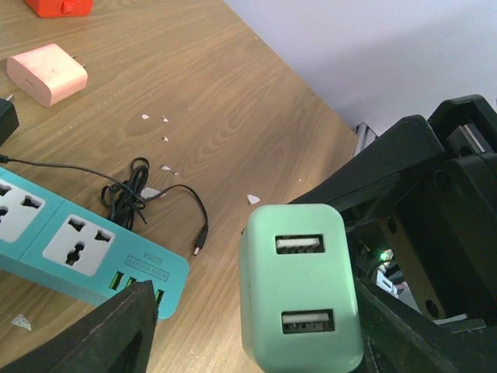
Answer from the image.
Picture this frame reflected across its vertical center line. On which side of the teal power strip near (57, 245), left or right, does the mint-green USB charger land? left
If this photo were rotated a quarter turn clockwise, would the teal power strip end up above or below the mint-green USB charger? above
In a camera frame with z pointing forward, is the z-offset from the teal power strip to the mint-green USB charger positive or negative? negative
